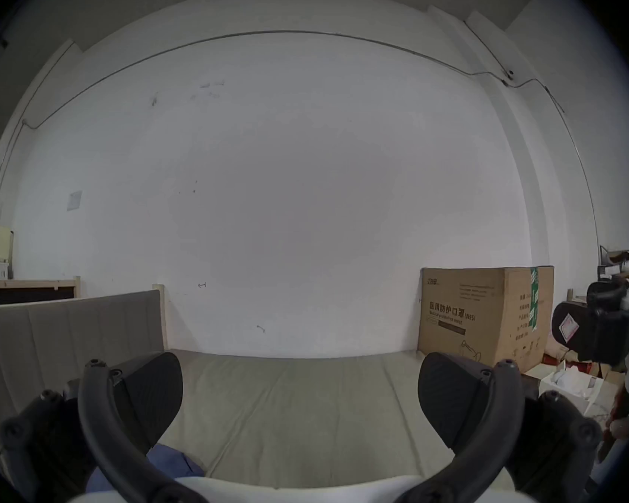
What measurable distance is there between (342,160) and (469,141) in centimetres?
120.1

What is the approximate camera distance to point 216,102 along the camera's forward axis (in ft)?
3.76

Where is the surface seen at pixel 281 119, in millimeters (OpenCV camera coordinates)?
(-196, -843, 1173)

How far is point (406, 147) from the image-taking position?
1.23 metres

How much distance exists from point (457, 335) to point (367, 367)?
46.6 cm

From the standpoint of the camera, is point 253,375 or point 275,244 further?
point 275,244

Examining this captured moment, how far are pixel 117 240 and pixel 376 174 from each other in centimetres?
173.3

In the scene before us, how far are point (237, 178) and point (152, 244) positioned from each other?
2.143ft

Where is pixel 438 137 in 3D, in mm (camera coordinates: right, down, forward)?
(943, -851, 1272)

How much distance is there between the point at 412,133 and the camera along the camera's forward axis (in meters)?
1.25

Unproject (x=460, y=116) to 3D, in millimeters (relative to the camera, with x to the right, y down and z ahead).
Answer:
(1299, -1178, 1322)

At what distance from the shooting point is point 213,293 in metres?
1.05

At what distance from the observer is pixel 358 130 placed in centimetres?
121.3

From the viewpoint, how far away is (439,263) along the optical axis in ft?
3.89

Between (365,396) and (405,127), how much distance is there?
5.228 ft

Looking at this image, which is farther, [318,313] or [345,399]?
[318,313]

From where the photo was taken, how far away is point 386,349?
1.11 m

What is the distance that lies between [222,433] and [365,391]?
0.54 metres

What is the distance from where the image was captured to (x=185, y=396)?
555 mm

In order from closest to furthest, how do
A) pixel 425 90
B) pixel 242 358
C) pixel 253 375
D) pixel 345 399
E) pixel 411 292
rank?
1. pixel 345 399
2. pixel 253 375
3. pixel 242 358
4. pixel 411 292
5. pixel 425 90

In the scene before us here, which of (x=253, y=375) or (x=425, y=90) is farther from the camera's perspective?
(x=425, y=90)

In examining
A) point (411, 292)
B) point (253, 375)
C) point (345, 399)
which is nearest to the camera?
point (345, 399)

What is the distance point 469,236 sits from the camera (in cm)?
121.7
